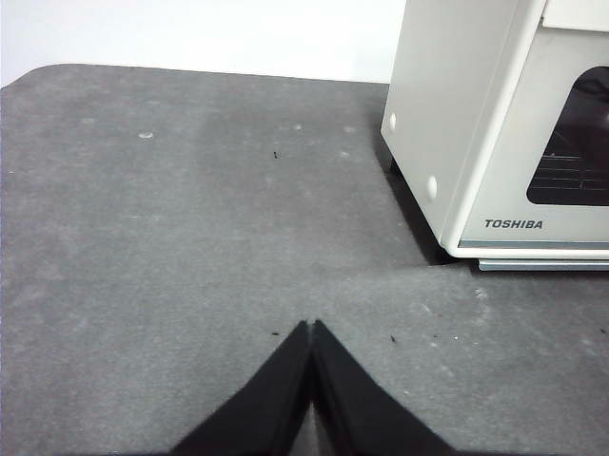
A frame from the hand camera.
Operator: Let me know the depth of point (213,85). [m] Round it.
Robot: I'd say 0.64 m.
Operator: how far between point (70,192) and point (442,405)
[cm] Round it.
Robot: Best guess: 34 cm.
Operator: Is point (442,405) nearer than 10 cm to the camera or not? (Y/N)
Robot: N
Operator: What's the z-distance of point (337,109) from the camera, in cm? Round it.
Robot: Estimated at 60 cm.
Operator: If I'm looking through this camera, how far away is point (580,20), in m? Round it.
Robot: 0.21 m from the camera.
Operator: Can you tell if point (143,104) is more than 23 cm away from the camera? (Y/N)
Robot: Y
